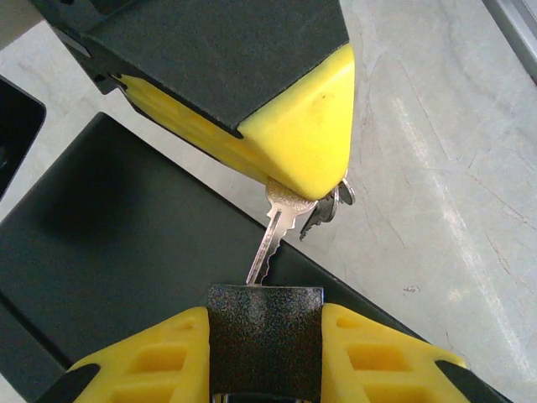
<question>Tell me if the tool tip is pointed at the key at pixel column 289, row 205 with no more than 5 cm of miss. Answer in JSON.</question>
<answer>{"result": true}</answer>
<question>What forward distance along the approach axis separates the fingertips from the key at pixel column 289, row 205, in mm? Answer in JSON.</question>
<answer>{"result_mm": 19}</answer>
